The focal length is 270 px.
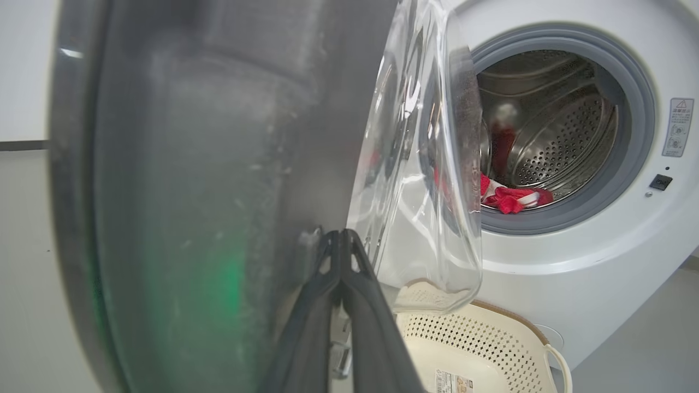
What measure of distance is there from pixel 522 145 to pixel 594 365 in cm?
51.6

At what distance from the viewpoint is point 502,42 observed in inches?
13.76

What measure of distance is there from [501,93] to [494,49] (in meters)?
0.302

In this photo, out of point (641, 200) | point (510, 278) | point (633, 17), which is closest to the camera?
point (633, 17)

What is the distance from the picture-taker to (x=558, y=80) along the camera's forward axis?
55.2 centimetres

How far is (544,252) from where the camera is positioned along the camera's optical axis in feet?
1.479

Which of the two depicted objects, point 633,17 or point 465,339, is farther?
point 465,339

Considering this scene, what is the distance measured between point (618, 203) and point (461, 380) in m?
0.411

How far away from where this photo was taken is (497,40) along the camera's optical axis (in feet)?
1.157

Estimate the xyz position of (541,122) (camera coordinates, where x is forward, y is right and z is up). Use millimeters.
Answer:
(607, 451, 160)

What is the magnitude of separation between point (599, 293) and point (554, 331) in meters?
0.116

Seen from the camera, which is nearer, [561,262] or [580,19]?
[580,19]

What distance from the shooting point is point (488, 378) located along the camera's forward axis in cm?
50.8

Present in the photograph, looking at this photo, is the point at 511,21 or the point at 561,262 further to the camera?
the point at 561,262

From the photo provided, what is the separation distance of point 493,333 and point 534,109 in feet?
1.636

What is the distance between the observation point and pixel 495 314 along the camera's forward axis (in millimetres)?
506

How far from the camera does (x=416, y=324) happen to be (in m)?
0.556

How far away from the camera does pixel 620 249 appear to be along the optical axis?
0.390 metres

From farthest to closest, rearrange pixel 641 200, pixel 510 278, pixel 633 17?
pixel 510 278
pixel 641 200
pixel 633 17

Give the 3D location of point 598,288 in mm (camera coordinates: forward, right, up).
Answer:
(420, 412, -160)

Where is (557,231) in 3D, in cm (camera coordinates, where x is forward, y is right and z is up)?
(43.1, 34.6, -6.7)

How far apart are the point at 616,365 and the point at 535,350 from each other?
0.997 feet

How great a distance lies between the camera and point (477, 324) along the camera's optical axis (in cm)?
52.6
